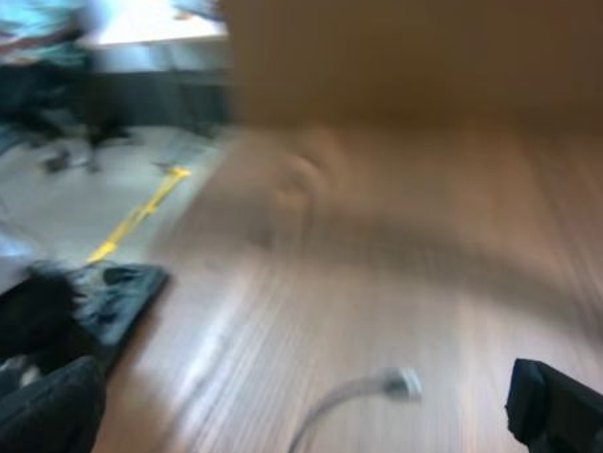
**Does the camera see the spot at pixel (447, 112) from a shorter distance than the spot at pixel (486, 359)?**
no

**How do the spot at pixel (475, 416) and the spot at pixel (203, 103) compare, which is closer to the camera?**
the spot at pixel (475, 416)

**Camera-to-spot at pixel (181, 263) range?**
575 mm

**4200 mm: is the spot at pixel (38, 42) farther than that from the camera?**
no

**Could you work out the distance between the spot at pixel (203, 103) and the spot at pixel (181, 263)?**
2204 mm

